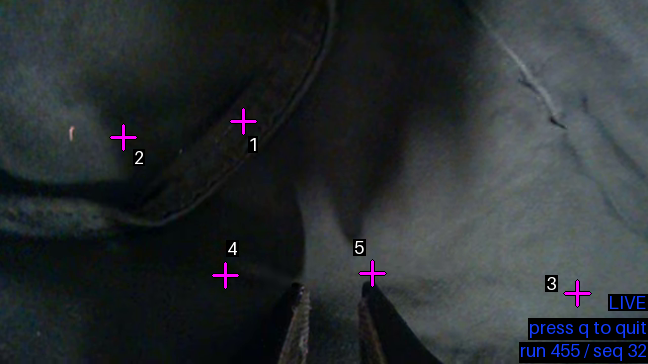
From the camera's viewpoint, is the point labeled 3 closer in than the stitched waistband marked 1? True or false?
false
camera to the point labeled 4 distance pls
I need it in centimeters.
10.5 cm
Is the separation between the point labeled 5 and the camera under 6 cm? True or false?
false
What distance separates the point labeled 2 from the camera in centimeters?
8.5 cm
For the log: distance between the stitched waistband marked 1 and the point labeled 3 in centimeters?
21.1 cm
